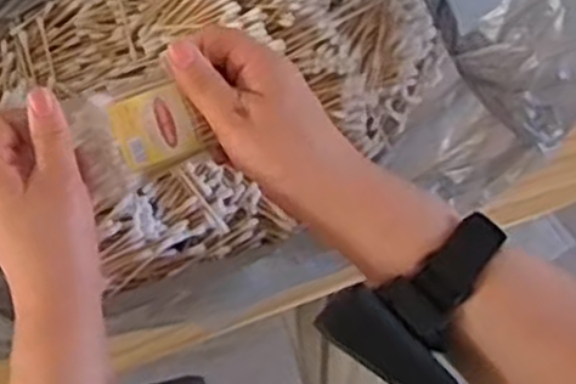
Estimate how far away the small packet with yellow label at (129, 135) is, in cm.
48.5
